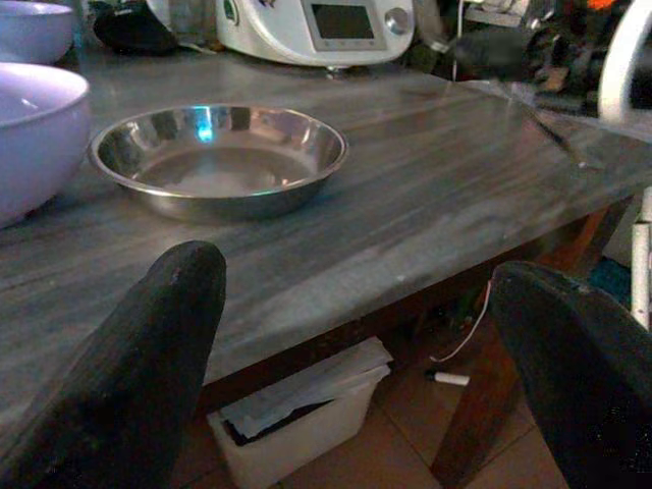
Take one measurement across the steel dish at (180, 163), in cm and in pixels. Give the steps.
True size ~ 13.5 cm
Endpoints: (93, 163), (342, 163)
Apparent size = 342 - 93 = 249 px
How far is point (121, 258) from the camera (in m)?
0.193
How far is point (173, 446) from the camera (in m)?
0.073
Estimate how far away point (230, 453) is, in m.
0.652
